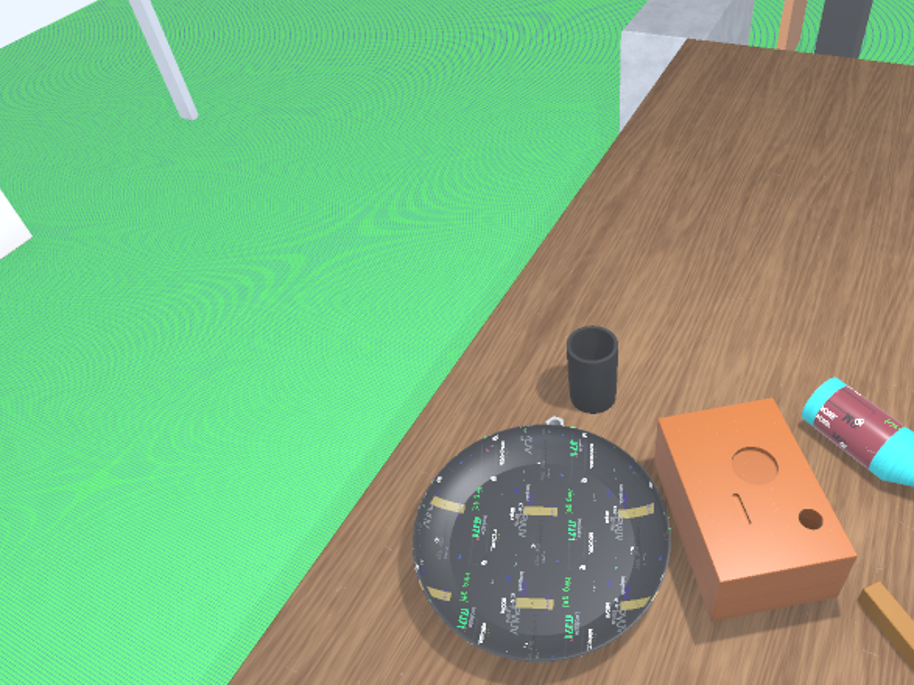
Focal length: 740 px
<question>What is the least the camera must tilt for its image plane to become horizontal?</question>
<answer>44 degrees.</answer>
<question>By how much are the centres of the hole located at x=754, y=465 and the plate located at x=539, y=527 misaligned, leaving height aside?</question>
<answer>20.6 cm.</answer>
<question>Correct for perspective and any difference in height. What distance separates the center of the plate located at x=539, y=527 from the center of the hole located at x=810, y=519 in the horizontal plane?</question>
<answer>24.1 cm.</answer>
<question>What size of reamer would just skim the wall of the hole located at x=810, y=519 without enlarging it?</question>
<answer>2.1 cm.</answer>
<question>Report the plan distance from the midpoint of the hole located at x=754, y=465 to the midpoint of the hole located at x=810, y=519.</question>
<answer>6.7 cm.</answer>
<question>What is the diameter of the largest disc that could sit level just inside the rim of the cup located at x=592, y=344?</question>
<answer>4.8 cm.</answer>
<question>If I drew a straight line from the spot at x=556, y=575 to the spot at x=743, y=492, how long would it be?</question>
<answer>19.2 cm.</answer>
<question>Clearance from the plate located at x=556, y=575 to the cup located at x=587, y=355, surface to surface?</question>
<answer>4.4 cm.</answer>
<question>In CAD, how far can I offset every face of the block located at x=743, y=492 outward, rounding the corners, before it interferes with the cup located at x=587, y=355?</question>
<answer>8.4 cm.</answer>
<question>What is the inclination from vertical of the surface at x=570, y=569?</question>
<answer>90 degrees.</answer>
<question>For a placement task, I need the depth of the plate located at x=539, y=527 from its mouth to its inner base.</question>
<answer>2.7 cm.</answer>
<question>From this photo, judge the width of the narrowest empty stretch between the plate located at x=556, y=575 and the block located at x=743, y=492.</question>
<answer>1.1 cm.</answer>
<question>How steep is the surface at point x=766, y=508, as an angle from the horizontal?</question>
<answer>0 degrees.</answer>
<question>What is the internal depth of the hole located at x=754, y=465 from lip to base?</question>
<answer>0.6 cm.</answer>
